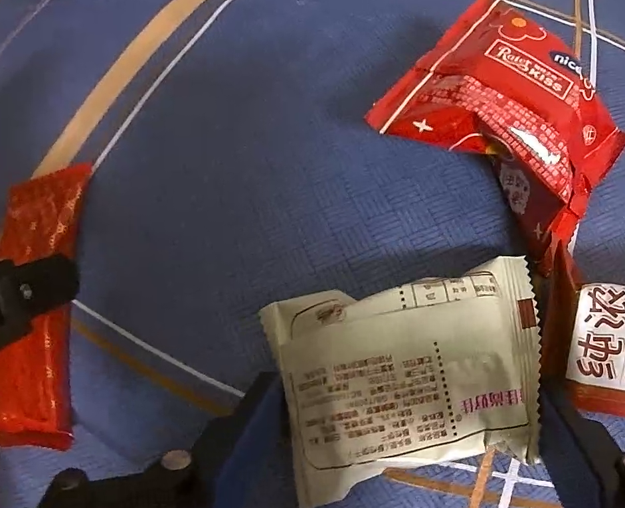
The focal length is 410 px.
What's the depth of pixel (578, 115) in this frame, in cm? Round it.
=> 10 cm
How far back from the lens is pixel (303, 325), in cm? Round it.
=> 11 cm
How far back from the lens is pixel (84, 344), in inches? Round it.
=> 6 in
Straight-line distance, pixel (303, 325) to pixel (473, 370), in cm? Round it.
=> 5 cm
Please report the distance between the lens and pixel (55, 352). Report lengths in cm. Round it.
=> 14 cm
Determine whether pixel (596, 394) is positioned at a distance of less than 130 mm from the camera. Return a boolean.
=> true
